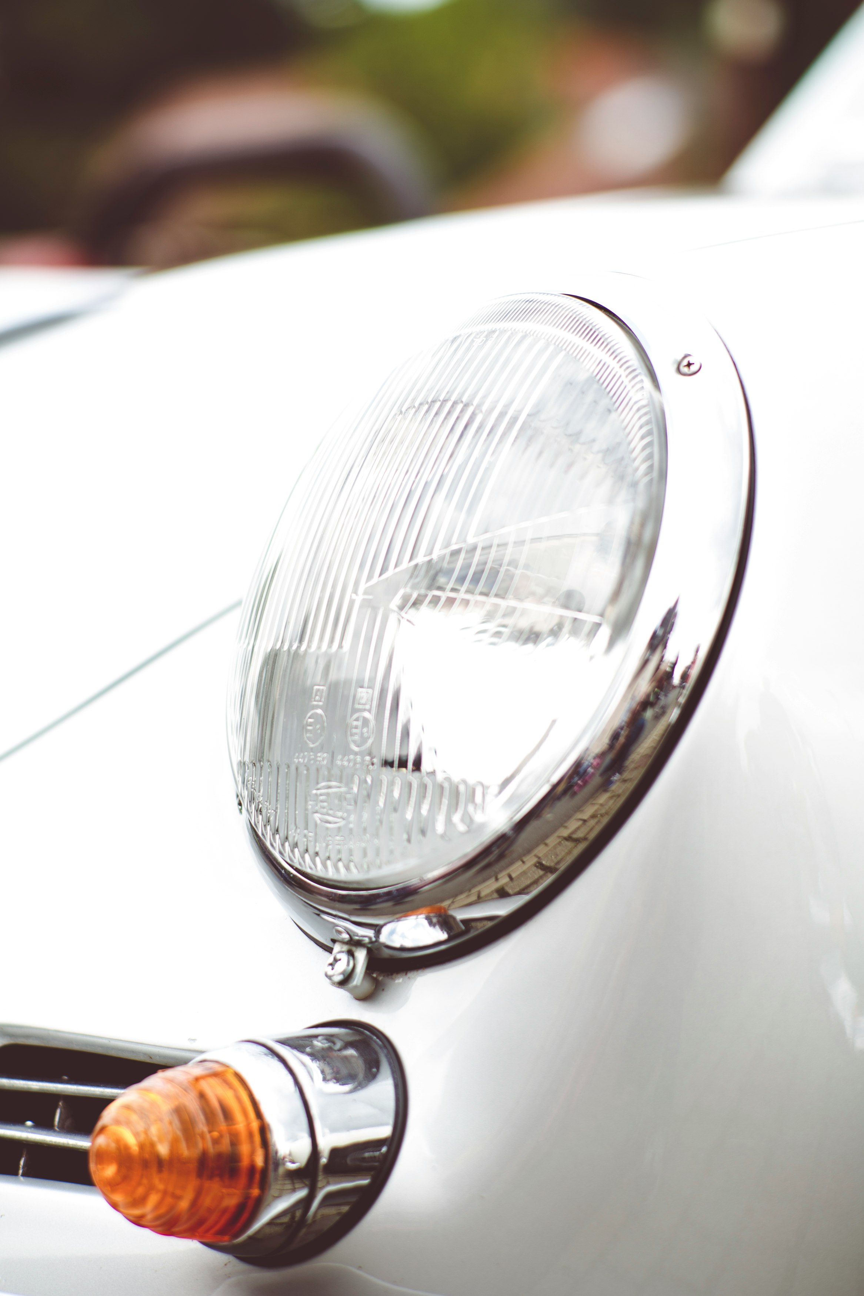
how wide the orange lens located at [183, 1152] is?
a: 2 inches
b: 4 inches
a
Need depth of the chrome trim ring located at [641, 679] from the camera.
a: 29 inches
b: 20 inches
b
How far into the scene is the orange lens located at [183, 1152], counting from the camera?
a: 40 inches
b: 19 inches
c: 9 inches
b
